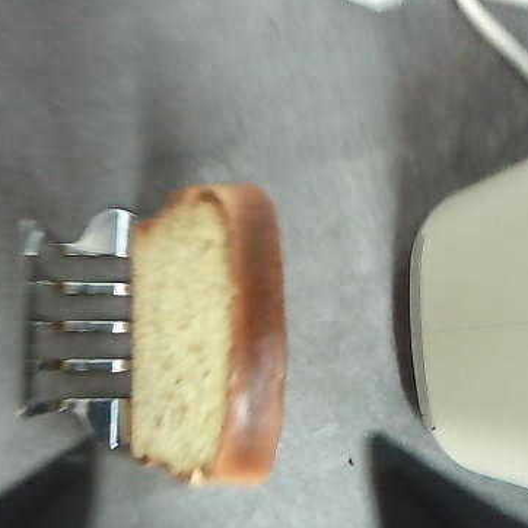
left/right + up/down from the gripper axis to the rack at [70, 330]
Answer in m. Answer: 0.081 m left, then 0.047 m down.
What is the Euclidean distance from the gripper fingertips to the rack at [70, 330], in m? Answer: Approx. 0.211 m.
